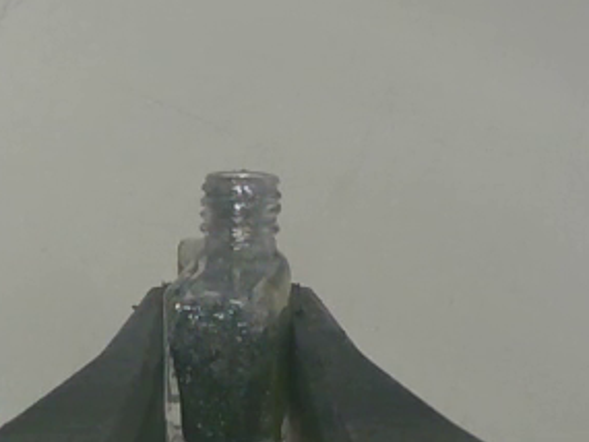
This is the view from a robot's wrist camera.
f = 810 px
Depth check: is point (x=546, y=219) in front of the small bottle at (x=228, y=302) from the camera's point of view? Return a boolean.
False
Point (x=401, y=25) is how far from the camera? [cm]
62.7 centimeters
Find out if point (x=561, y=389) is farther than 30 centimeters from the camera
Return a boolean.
True
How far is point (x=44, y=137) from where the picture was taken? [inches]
23.2 inches
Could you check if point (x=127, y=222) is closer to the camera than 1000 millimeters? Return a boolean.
True
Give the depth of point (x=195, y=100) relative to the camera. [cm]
60.1 centimeters
